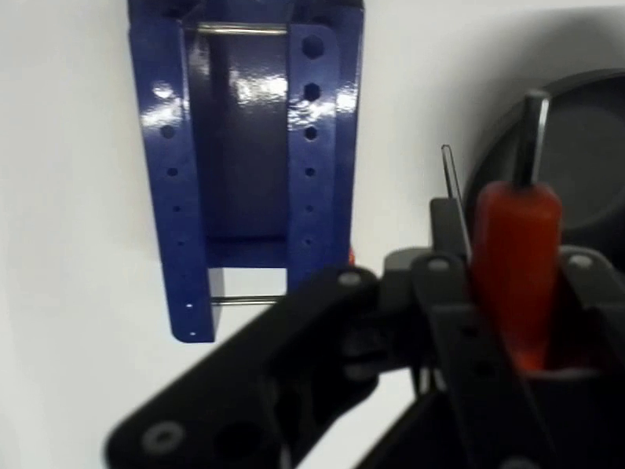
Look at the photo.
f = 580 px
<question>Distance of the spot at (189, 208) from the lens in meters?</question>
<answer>roughly 0.320 m</answer>
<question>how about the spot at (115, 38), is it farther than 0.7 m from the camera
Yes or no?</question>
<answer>no</answer>
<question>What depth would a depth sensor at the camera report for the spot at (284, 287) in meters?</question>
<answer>roughly 0.410 m</answer>
